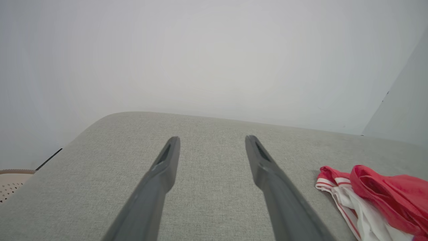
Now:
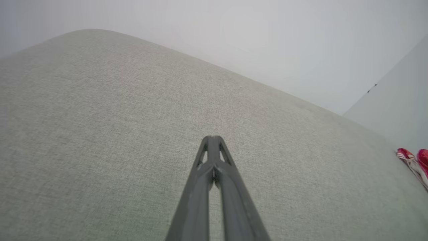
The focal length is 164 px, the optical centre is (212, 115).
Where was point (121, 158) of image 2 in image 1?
out of view
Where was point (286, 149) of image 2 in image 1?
[316, 205]
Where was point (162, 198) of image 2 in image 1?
out of view
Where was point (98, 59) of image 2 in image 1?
[123, 150]
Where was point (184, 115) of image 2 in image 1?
[209, 194]
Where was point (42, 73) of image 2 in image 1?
[80, 180]
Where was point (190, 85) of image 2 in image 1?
[207, 155]
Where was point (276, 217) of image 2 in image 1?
out of view
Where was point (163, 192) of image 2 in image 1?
out of view
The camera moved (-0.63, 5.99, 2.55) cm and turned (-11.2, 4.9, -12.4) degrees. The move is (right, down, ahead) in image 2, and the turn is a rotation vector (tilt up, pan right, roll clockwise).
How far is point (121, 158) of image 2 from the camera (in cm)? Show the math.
Match in image 1: out of view, so can't triangulate
Estimated depth ≈ 15.9 cm
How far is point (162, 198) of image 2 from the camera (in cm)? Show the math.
Match in image 1: out of view, so can't triangulate
Estimated depth ≈ 15.0 cm
